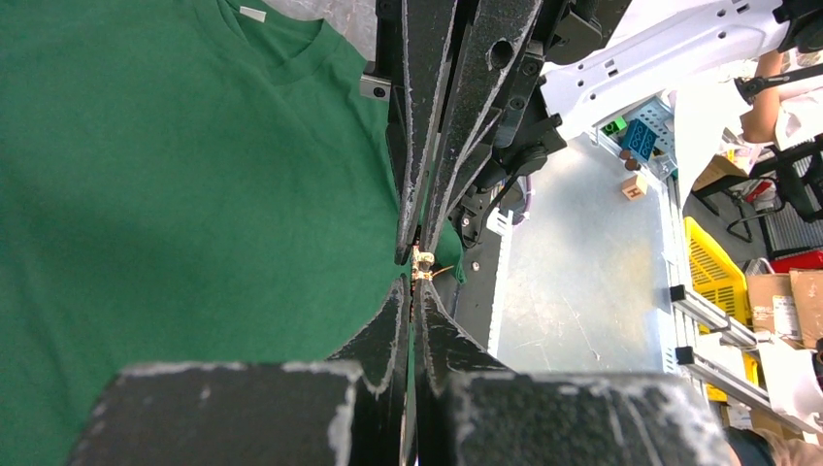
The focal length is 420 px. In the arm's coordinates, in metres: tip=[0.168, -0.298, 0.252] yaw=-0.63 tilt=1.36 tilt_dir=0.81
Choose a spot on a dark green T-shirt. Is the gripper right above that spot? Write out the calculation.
Dark green T-shirt: pixel (198, 203)
Spot straight below the gripper: (262, 369)
Error right in the picture ≈ -0.073 m
Error up in the picture ≈ 0.129 m
Picture right, in the arm's axes = (cos(yaw), sin(yaw)) = (cos(-0.63), sin(-0.63)) = (0.808, -0.589)
Picture up, in the arm's axes = (-sin(yaw), cos(yaw)) = (0.589, 0.808)
Move = error right * picture right + error up * picture up = -0.073 * (0.808, -0.589) + 0.129 * (0.589, 0.808) = (0.017, 0.147) m
Target = tip + move = (0.168, -0.298) + (0.017, 0.147) = (0.185, -0.151) m
Distance to move = sqrt(0.017^2 + 0.147^2) = 0.148 m
Lined up (within 0.02 m)? 0.148 >= 0.02, so no
